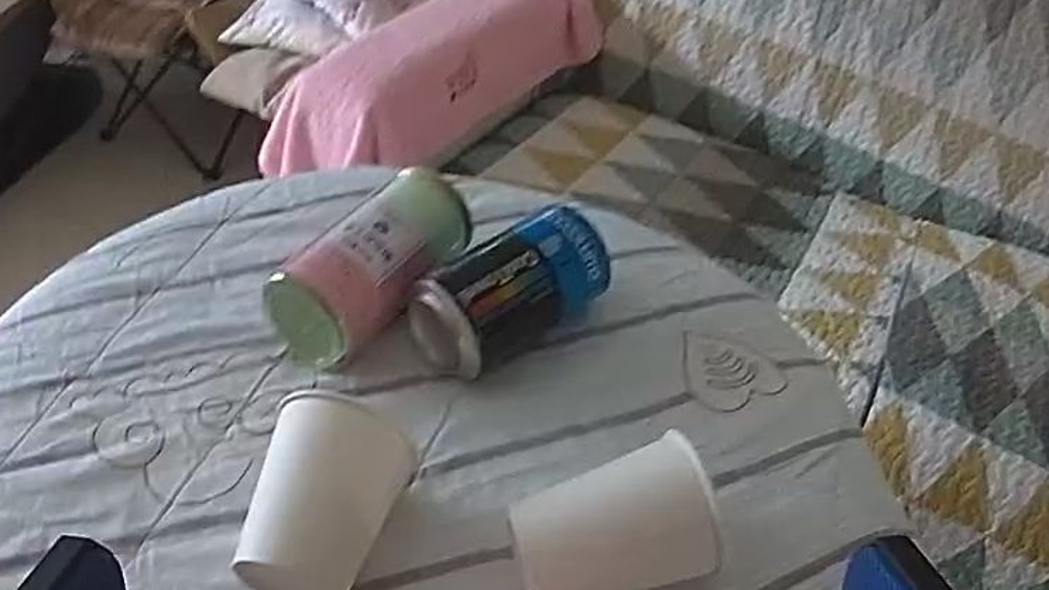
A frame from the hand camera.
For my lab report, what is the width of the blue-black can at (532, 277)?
roughly 2.5 inches
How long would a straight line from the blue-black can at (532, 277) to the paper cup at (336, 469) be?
roughly 6.5 inches
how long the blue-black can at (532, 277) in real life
roughly 4.8 inches
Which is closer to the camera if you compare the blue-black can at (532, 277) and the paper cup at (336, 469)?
the paper cup
